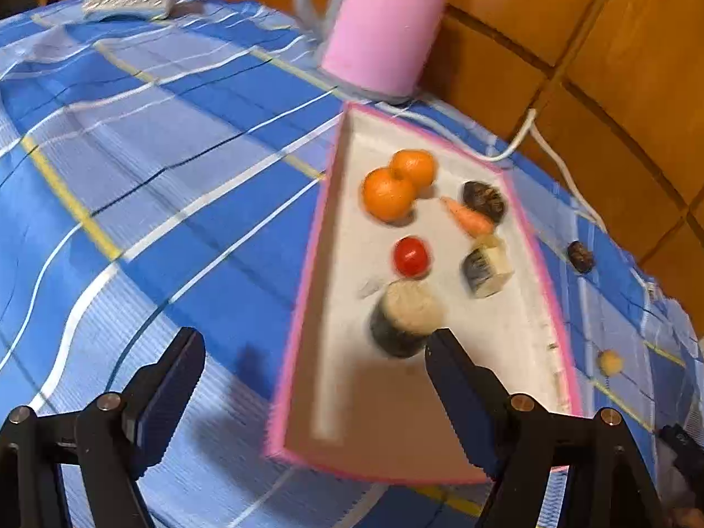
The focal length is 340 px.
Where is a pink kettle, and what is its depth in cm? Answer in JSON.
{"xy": [384, 13], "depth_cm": 32.3}
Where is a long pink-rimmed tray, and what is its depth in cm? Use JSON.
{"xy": [500, 351], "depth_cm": 20.0}
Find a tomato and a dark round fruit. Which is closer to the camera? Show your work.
Tomato: pixel (411, 256), depth ≈ 20.3 cm
Dark round fruit: pixel (483, 197), depth ≈ 28.5 cm
Comparison: 20.3 < 28.5
Closer to the camera: tomato
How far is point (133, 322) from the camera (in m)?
0.15
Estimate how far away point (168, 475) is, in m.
0.12
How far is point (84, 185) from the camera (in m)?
0.19
